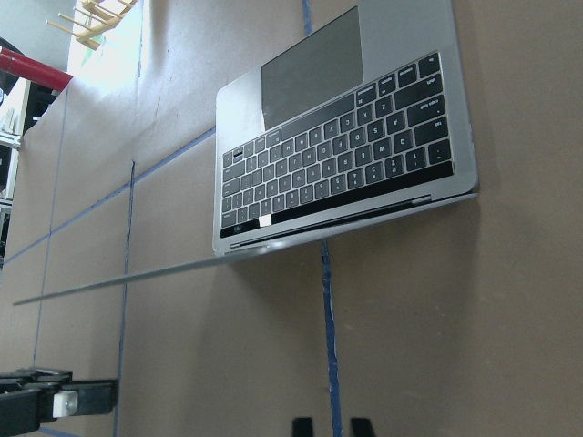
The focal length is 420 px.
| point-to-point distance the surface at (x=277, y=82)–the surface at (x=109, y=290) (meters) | 0.447 |
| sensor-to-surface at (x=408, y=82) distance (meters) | 0.346 |
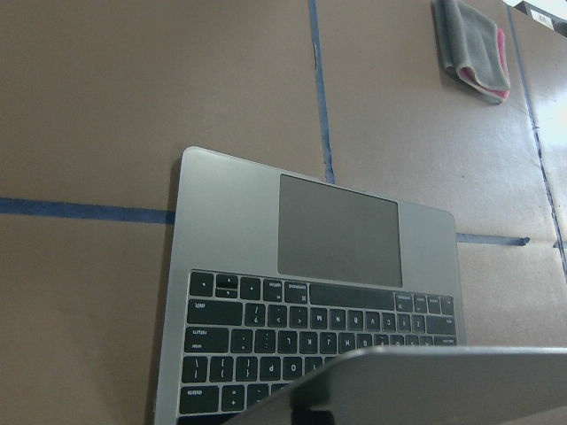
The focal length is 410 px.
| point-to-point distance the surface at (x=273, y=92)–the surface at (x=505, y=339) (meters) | 0.371 |
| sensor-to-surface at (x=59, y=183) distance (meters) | 0.270 |
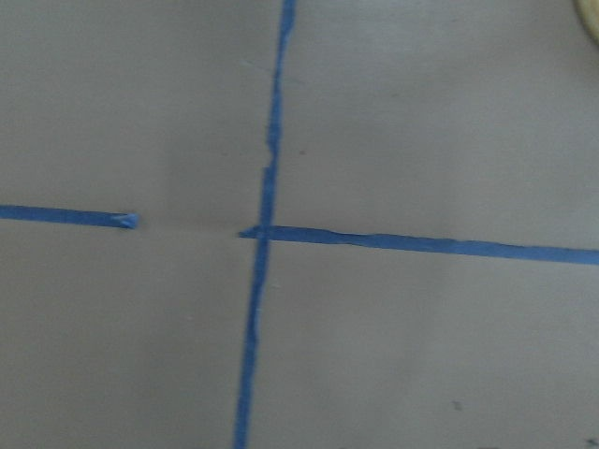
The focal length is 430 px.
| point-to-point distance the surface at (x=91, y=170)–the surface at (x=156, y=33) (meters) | 0.110 |
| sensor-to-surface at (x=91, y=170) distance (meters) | 0.311 |
